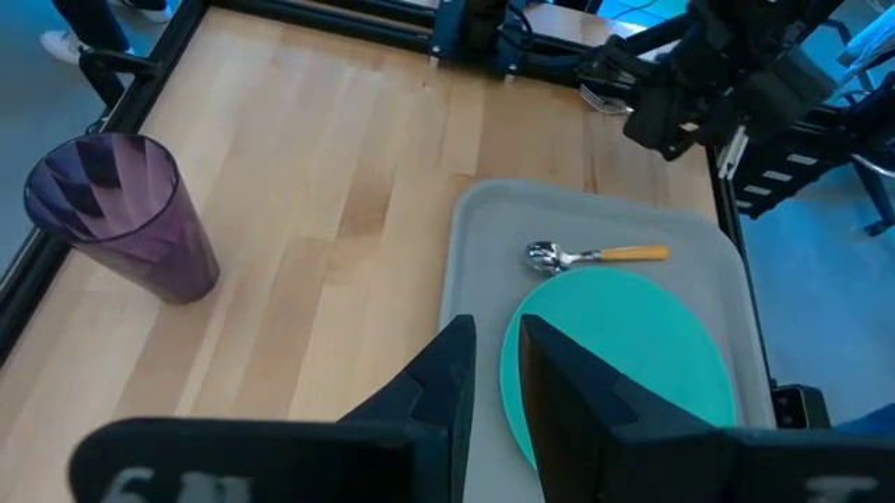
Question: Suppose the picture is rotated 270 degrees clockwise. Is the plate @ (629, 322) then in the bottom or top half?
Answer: Top.

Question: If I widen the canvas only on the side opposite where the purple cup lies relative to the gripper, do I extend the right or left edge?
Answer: Right.

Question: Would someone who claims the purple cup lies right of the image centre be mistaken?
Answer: Yes.

